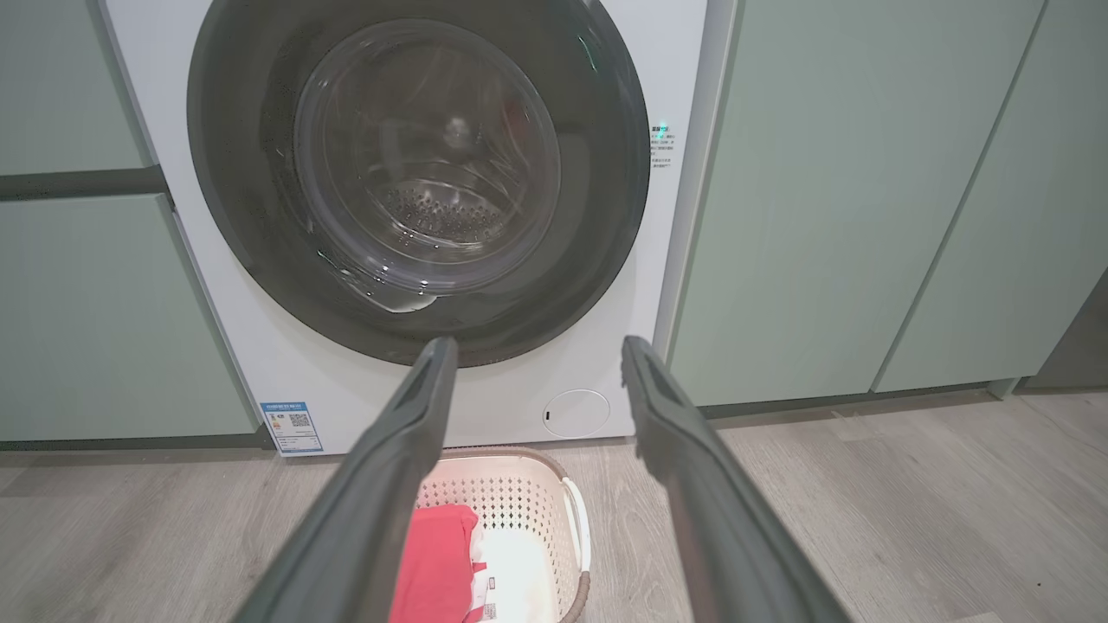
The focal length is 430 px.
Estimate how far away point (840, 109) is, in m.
0.512
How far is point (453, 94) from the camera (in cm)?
47.2
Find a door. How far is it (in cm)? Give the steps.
Pixel: (260, 174)
Edge pixels: (200, 183), (647, 183)
Size in pixels = 647 - 200 = 447 px
Physical size ≈ 48.0 cm
Depth = focal length * physical size / size in pixels = 430 * 48.0 / 447 = 46.2 cm
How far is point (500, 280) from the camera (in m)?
0.551
